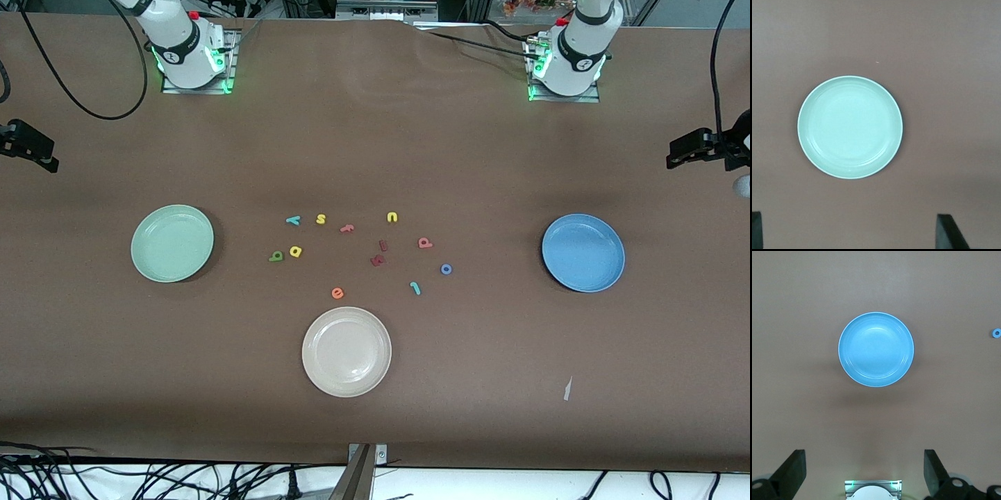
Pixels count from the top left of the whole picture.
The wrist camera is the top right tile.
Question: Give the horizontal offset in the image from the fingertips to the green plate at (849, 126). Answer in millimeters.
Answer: left by 27 millimetres

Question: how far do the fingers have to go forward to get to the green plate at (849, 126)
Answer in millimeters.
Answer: 417 millimetres

